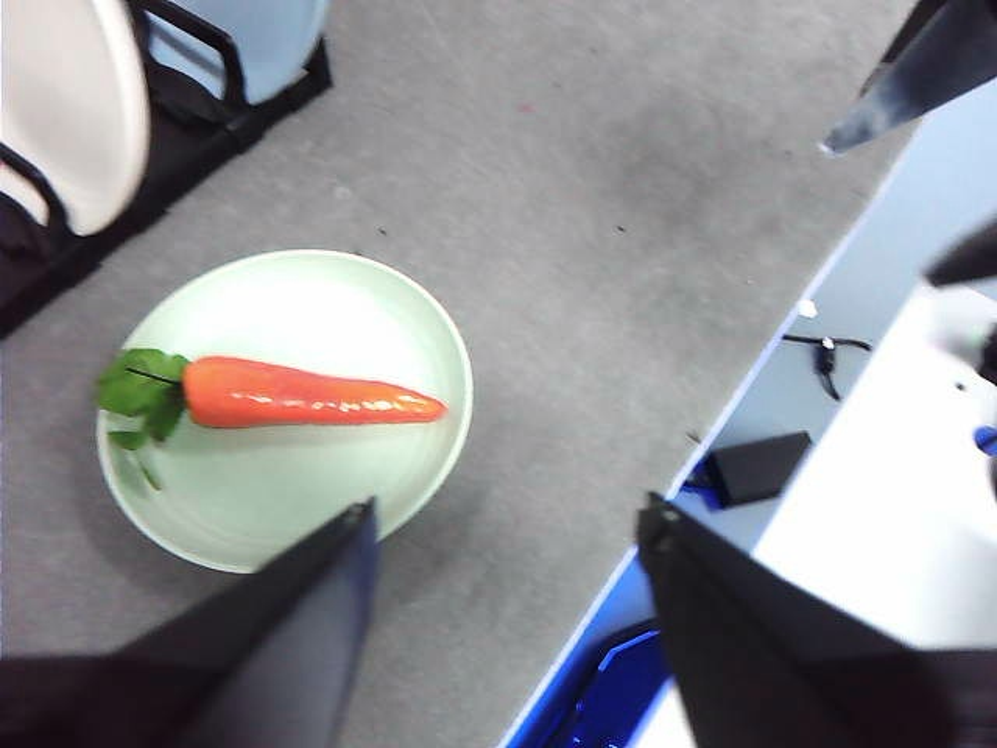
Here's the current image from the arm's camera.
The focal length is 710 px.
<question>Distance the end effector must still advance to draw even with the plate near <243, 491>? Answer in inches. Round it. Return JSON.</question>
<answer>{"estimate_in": 9}</answer>
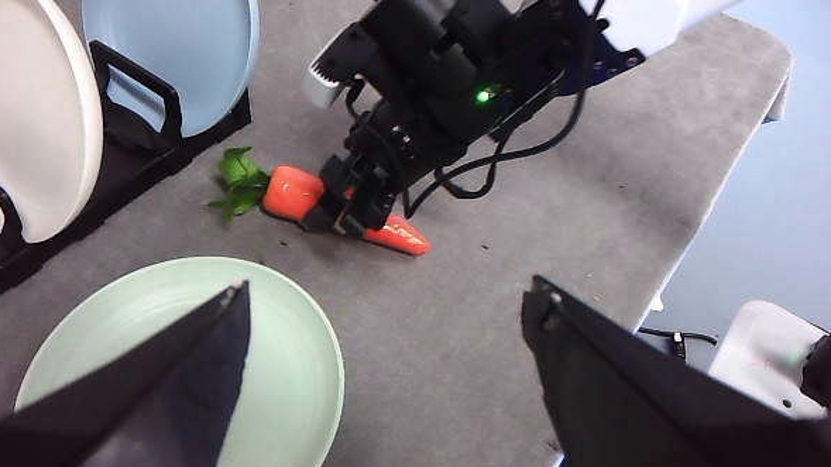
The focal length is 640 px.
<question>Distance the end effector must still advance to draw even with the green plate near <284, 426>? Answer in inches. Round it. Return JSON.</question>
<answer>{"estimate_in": 9}</answer>
